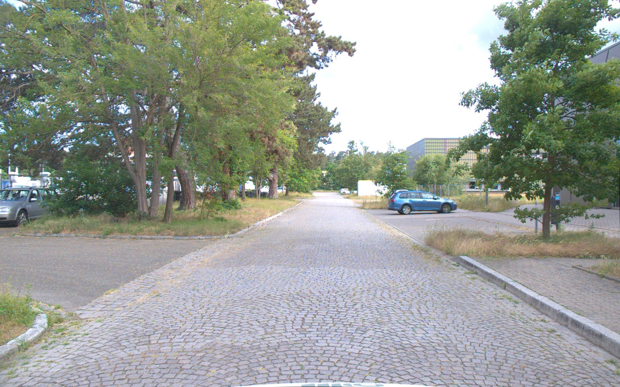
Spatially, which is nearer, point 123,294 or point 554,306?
point 554,306

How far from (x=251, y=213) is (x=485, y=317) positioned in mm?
22081

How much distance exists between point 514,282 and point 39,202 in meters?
19.0

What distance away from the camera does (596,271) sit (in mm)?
8969

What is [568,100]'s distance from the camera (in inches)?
507

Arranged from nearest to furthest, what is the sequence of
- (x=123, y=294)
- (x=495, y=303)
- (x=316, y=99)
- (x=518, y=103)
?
(x=495, y=303)
(x=123, y=294)
(x=518, y=103)
(x=316, y=99)

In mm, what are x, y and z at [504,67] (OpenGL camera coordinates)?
(4833, 2997, -13302)

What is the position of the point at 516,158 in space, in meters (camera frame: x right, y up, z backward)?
(4.93, 0.75, -12.74)

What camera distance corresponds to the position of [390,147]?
4554 cm

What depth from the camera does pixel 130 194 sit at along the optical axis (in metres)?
21.0

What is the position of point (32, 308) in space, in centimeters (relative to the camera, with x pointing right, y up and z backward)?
(-367, -146, -677)

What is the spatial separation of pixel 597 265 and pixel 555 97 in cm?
523

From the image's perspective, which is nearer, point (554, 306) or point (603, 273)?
point (554, 306)

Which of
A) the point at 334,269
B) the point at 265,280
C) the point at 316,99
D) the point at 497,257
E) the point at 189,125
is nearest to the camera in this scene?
the point at 265,280

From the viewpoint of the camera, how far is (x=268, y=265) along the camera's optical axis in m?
10.7

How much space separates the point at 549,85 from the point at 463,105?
8.29 feet

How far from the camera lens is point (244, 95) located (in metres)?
17.9

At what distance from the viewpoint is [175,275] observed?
10008 millimetres

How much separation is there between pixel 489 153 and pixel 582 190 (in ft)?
8.96

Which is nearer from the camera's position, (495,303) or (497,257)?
(495,303)

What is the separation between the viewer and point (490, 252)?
1175 cm

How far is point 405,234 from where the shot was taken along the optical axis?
20.2 metres

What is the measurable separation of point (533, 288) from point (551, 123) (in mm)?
5431
